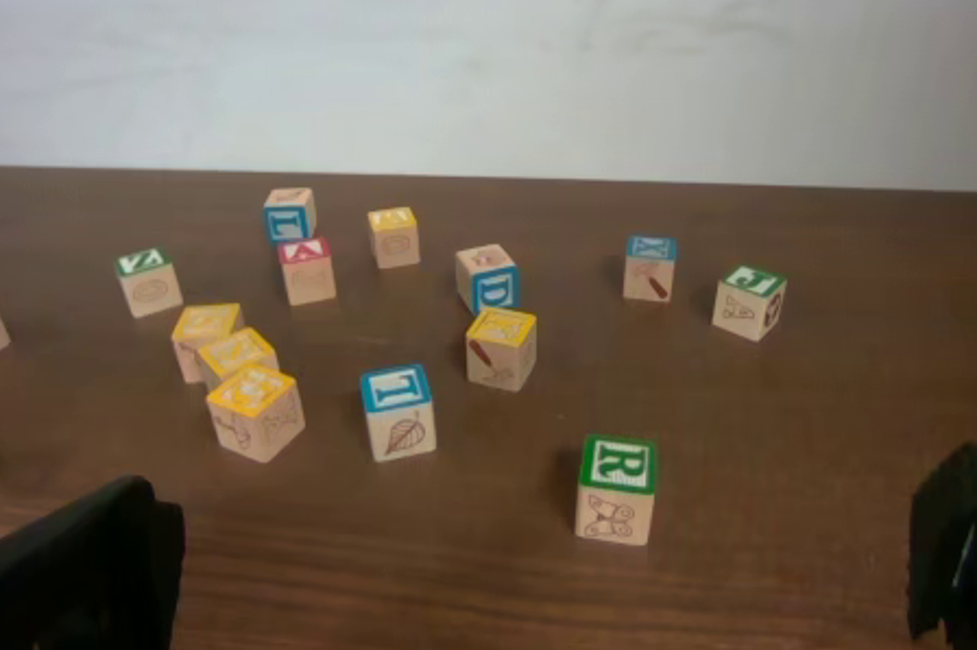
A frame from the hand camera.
<question>Give me the width of the cube located at [395, 393], please. Measure in millimetres.</question>
<answer>30mm</answer>
<question>Let me know the depth of the cube located at [395, 393]. Measure in millimetres.</question>
<answer>332mm</answer>
